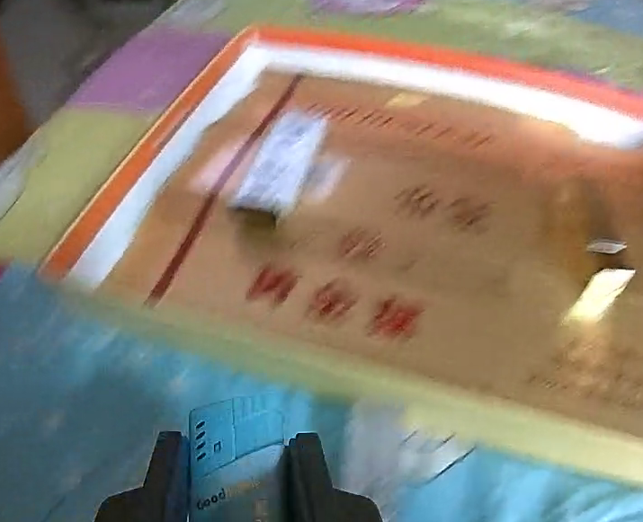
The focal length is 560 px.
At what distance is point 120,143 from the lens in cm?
31.6

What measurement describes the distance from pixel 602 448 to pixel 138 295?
0.656 feet

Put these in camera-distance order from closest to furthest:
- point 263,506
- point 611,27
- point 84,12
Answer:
point 263,506 < point 611,27 < point 84,12

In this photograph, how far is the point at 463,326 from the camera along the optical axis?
225mm

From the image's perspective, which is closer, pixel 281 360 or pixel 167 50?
pixel 281 360

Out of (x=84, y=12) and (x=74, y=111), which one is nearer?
(x=74, y=111)

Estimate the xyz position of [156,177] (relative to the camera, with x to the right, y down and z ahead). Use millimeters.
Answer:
(-85, -45, 280)

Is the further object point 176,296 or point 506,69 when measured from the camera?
point 506,69

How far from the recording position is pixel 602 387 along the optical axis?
0.671ft

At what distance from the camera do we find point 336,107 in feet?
1.089

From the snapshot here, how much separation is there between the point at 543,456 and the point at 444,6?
39.6 cm

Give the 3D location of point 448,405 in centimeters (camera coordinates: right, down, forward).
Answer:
(4.3, 4.7, 17.6)

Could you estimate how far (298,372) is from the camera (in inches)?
7.59

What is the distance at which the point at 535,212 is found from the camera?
0.869ft

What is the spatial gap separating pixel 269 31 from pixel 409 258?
0.193 m

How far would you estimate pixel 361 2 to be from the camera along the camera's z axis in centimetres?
45.5

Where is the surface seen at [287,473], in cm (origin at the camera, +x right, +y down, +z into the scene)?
(-0.6, 4.4, 10.8)

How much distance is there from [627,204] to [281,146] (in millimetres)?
190

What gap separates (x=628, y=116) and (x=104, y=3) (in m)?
2.115

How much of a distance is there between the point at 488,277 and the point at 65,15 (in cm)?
242.8

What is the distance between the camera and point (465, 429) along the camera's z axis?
0.603ft

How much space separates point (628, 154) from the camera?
30.3 centimetres

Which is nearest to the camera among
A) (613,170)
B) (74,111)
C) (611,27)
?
(613,170)
